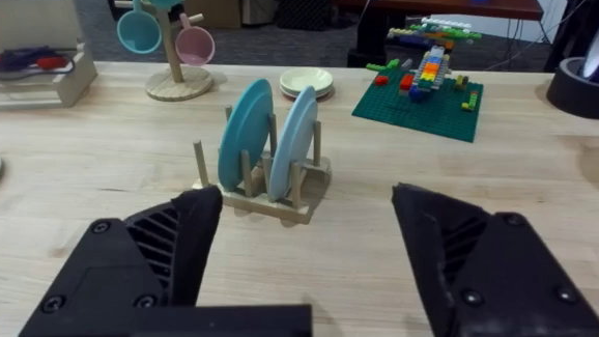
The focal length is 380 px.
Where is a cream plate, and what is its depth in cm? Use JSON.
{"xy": [302, 77], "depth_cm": 58.6}
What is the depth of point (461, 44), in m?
2.72
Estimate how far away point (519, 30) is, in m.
2.67
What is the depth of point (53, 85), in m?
0.53
